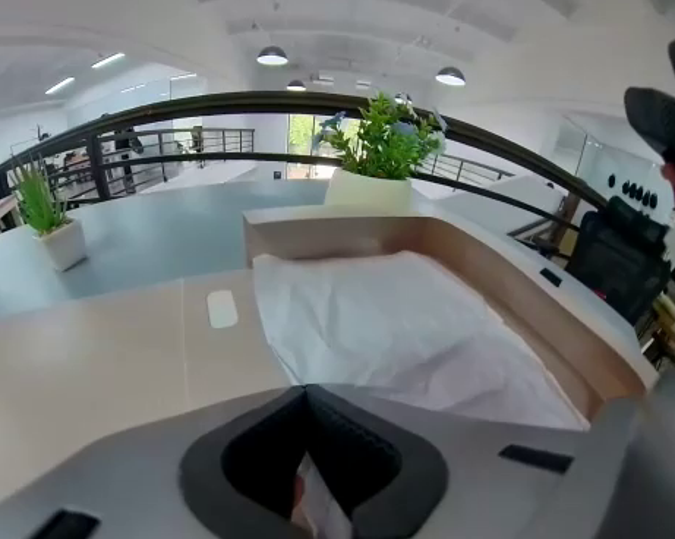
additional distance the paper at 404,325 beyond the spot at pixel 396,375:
2.1 centimetres.
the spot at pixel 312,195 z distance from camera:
44.5 centimetres.
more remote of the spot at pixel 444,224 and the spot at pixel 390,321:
The spot at pixel 444,224.
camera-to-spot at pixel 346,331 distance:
12.4 centimetres.
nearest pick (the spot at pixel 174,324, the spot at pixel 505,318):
The spot at pixel 174,324.
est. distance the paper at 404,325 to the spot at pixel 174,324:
15.3 centimetres.
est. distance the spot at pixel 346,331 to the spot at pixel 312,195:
37.6 centimetres.
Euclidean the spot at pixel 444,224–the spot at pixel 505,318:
10.6 centimetres.
